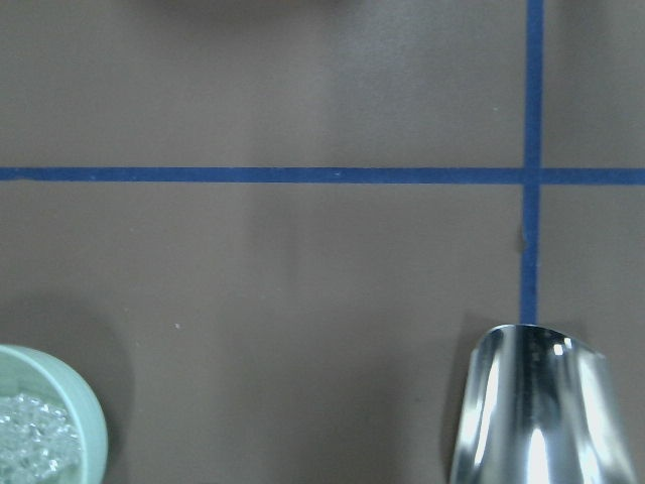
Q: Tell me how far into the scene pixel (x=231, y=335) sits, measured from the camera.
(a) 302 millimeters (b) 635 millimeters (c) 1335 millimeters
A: (a) 302 millimeters
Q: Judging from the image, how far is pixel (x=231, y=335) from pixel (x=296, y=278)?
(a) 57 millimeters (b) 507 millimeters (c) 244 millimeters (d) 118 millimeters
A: (a) 57 millimeters
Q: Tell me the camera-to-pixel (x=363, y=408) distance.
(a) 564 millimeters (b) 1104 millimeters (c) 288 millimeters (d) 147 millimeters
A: (c) 288 millimeters
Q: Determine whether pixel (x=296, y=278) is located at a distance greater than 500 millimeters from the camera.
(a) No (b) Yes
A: (a) No
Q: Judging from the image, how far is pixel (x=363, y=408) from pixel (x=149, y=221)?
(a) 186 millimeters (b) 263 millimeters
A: (a) 186 millimeters
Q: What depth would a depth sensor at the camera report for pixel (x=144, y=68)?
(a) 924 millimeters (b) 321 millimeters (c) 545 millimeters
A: (b) 321 millimeters
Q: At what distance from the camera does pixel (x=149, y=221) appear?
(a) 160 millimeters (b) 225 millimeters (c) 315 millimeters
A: (c) 315 millimeters
